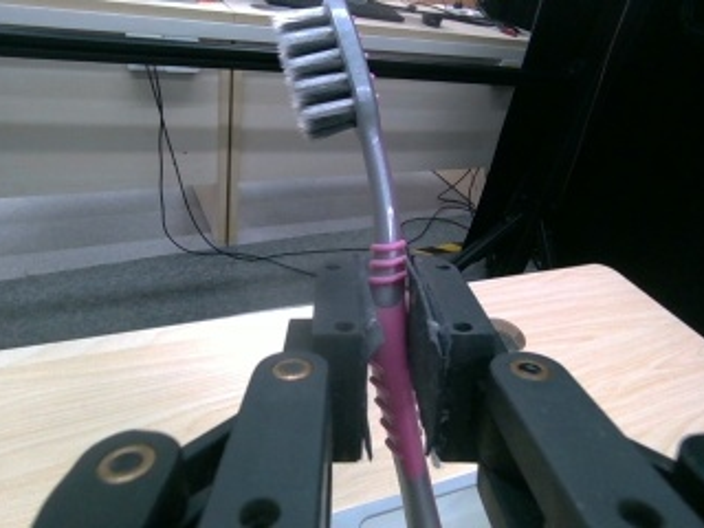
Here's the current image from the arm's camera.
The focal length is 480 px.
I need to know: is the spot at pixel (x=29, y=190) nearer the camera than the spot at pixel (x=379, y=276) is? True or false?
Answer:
false
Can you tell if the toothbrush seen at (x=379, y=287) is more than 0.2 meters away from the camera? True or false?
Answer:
false
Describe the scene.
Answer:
A black two-fingered gripper is holding a toothbrush upright above a light wood-grain table. Behind it are a pale desk with dark cables hanging down, a grey carpet and a large black object on the right.
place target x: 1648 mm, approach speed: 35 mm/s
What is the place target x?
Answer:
1648 mm
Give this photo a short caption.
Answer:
Robot gripper holding a toothbrush
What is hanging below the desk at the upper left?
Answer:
Thin dark cables are hanging there.
